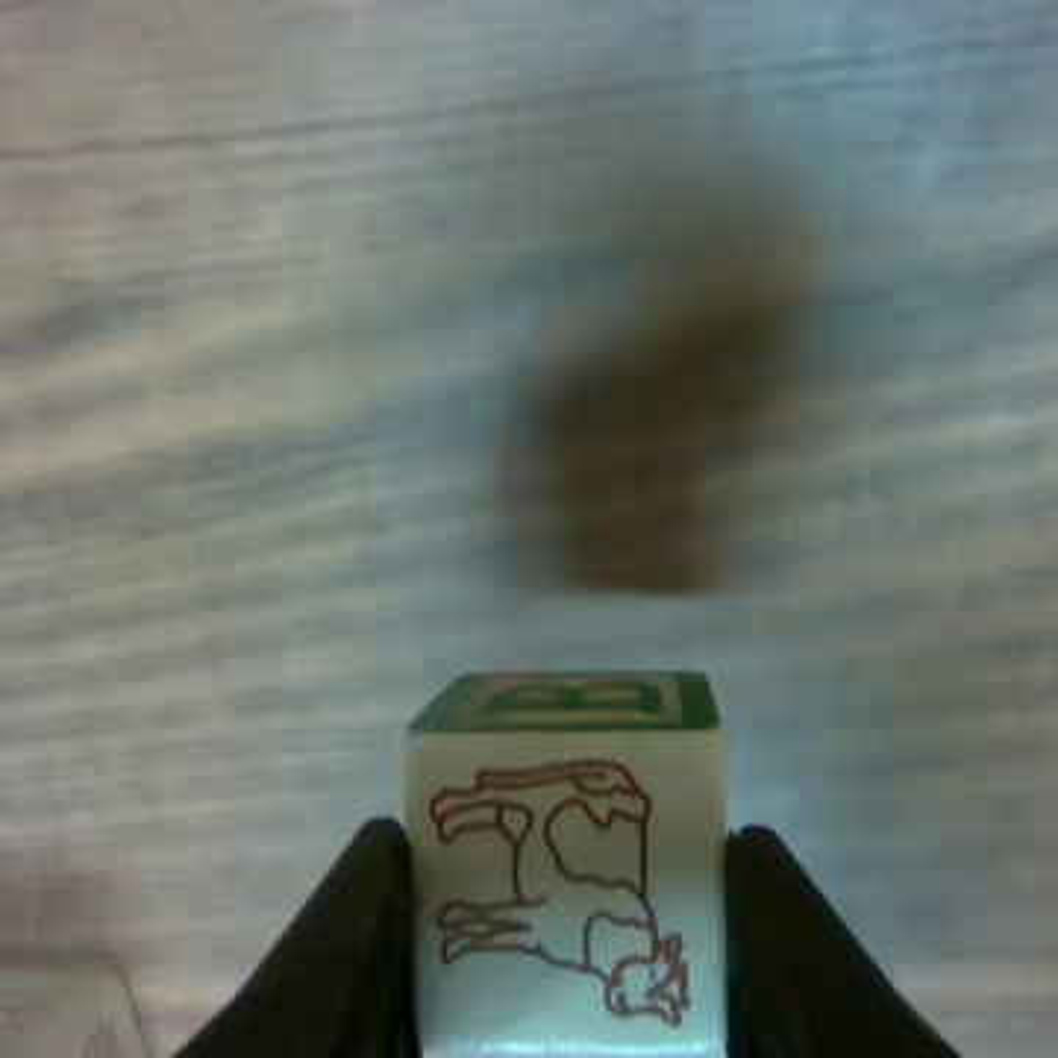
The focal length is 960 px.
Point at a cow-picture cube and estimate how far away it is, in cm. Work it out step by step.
Position in the image: (568, 762)
Opposite edges: (415, 865), (721, 865)
Apparent span = 721 − 415 = 306 px
Actual span ≈ 2.7 cm
Distance from the camera = focal length × actual span ÷ apparent span = 960 × 2.7 ÷ 306 = 8.5 cm
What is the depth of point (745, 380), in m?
0.132
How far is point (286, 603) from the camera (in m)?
0.148
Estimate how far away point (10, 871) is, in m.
0.169
